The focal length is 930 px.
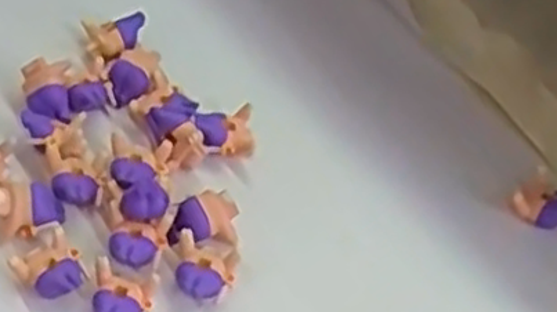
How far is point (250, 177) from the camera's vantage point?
0.43 metres

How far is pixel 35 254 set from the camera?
37.6cm

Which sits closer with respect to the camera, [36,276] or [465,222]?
[36,276]

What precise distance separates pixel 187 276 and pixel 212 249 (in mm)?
17

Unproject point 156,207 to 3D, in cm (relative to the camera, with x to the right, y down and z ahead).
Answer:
(-5.1, 2.1, 38.6)

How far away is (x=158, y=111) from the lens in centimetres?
41.7

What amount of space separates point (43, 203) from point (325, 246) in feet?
0.41

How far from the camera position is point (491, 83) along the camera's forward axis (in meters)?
0.48

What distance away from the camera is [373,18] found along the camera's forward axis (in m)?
0.50

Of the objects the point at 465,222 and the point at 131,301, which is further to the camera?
the point at 465,222

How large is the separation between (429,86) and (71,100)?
0.18m

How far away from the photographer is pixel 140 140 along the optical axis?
1.409 feet

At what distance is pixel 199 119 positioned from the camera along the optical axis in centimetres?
42.6

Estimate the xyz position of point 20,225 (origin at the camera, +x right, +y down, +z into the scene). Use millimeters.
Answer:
(-108, 29, 380)

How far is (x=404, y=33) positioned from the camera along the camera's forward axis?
19.45 inches

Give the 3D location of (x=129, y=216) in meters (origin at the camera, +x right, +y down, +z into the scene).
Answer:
(-0.063, 0.025, 0.388)

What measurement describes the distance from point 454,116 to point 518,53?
4.9cm

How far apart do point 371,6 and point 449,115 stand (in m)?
0.07

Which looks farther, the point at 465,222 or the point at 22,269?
the point at 465,222

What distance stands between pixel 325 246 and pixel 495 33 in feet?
0.50

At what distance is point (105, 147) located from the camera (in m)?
0.41
